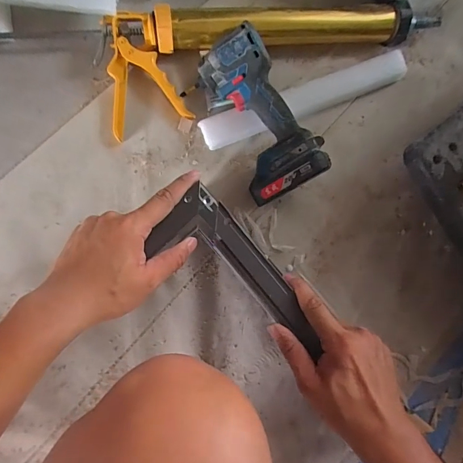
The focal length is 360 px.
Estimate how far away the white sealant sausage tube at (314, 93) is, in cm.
57.0
